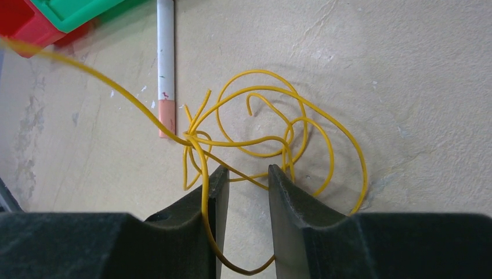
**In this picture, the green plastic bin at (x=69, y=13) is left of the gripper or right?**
Left

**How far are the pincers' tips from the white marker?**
~9.6 centimetres

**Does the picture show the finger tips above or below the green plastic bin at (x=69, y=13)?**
Below

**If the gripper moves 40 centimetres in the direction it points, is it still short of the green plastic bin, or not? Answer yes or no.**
No

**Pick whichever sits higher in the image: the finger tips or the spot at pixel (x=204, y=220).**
The finger tips

